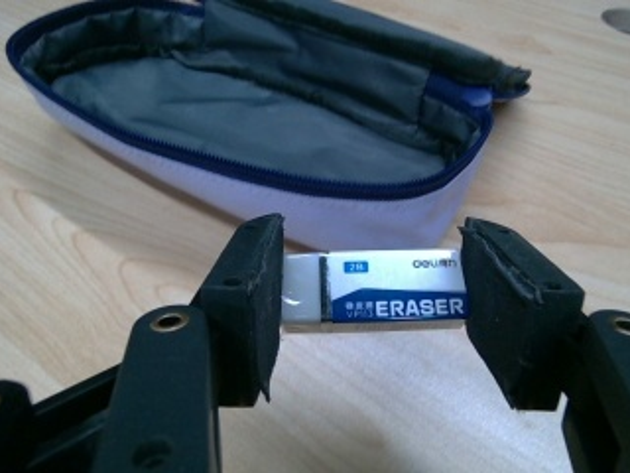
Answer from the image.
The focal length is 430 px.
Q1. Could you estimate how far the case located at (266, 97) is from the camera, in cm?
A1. Roughly 24.5 cm from the viewpoint.

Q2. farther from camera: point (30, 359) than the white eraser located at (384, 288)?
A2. Yes

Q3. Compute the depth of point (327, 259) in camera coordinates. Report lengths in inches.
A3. Around 4.2 in.

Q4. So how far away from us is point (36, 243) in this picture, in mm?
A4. That's 192 mm.

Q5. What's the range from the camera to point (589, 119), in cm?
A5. 24.4 cm.

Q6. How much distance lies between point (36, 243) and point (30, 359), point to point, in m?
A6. Approximately 0.057 m.

